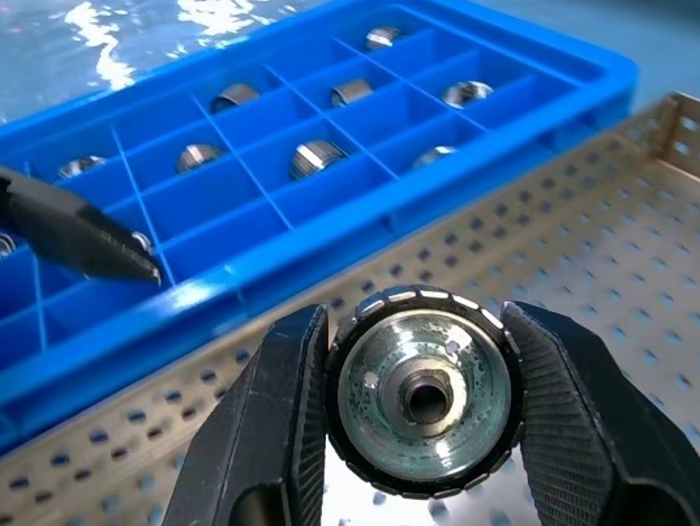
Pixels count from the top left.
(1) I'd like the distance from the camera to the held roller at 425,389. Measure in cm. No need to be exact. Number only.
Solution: 9
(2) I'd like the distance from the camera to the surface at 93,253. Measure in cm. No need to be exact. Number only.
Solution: 21
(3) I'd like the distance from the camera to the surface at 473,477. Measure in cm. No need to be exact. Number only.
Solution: 9
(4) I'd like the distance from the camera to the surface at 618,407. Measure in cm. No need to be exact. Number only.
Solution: 6
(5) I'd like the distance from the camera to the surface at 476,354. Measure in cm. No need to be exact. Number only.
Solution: 9
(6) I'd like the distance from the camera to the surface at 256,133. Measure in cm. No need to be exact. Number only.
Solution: 35
